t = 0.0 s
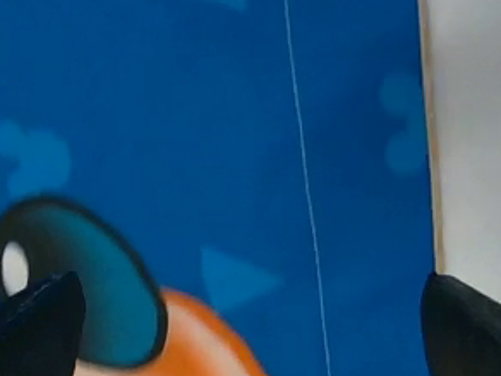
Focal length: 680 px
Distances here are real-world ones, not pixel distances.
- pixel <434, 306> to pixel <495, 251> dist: 96 mm
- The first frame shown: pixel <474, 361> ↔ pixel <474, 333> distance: 5 mm
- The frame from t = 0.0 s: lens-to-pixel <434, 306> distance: 141 mm
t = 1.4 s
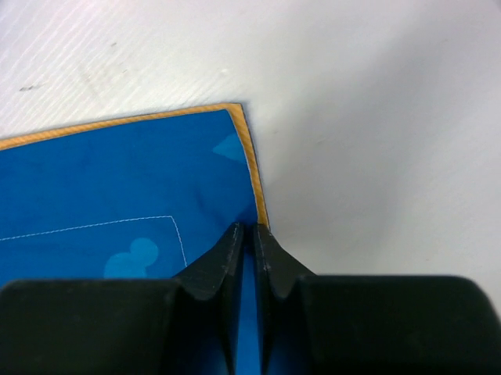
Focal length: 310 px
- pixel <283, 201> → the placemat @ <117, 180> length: 75 mm
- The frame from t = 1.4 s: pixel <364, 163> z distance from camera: 140 mm
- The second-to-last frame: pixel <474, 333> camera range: 115 mm
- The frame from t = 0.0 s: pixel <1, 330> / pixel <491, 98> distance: 164 mm
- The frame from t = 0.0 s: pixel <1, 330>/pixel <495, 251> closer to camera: pixel <1, 330>
